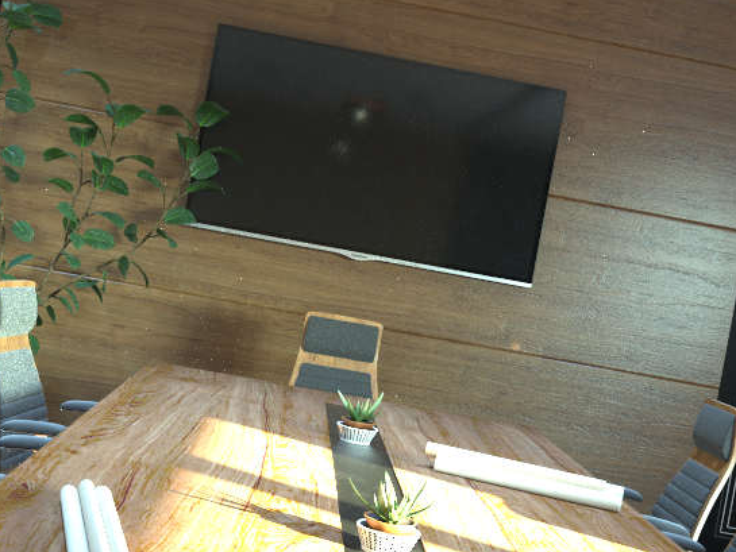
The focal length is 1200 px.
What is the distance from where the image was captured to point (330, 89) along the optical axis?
680 cm

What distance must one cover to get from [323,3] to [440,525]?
4380mm

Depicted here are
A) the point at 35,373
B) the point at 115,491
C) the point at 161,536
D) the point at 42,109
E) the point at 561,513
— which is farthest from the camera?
the point at 42,109

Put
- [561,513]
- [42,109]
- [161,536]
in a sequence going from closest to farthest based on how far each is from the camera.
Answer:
[161,536]
[561,513]
[42,109]

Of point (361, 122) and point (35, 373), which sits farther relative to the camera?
point (361, 122)

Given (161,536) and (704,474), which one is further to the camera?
(704,474)

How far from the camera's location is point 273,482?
326 cm

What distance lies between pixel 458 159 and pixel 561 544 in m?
3.96

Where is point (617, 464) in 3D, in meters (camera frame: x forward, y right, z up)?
(7.02, 1.47, -1.11)

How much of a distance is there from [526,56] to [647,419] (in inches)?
88.4

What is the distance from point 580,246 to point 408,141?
1181mm

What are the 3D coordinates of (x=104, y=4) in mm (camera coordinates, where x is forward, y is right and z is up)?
(6786, -1492, 1539)

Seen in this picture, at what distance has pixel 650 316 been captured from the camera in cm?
701

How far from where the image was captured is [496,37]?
272 inches

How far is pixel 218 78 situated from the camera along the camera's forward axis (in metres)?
6.76

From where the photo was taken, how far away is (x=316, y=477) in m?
3.44

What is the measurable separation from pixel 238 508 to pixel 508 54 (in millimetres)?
4571

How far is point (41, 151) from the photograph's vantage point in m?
6.79

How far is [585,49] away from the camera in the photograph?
6.94 m

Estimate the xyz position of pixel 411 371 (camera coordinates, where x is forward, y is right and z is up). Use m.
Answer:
(6.94, 0.25, -0.56)

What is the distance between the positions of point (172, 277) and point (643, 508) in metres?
3.07

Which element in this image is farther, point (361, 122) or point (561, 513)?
point (361, 122)

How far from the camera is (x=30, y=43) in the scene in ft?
22.2
